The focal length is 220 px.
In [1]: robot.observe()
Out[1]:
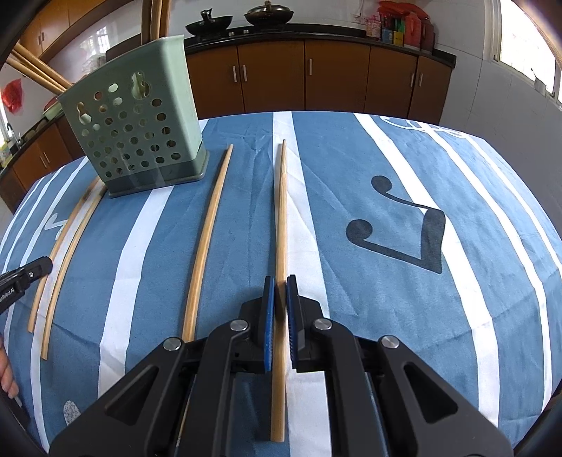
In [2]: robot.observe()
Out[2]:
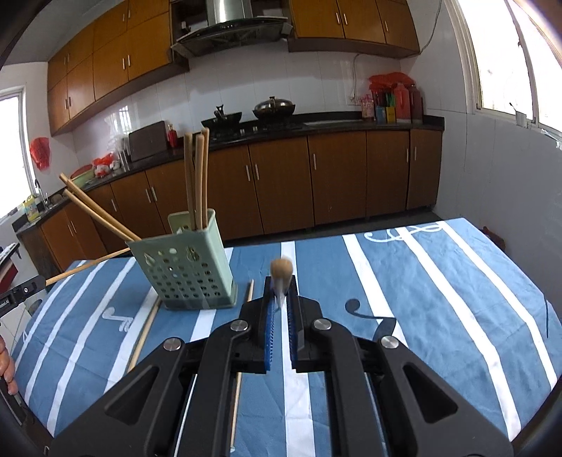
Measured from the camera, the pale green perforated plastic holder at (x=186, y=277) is 28.5 cm away.
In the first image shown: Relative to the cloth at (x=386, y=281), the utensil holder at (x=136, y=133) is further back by 2.2 cm.
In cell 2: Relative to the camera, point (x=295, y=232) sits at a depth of 166.8 cm.
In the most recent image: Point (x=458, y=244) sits 36.1 cm from the camera.
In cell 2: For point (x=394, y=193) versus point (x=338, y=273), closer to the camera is point (x=338, y=273).
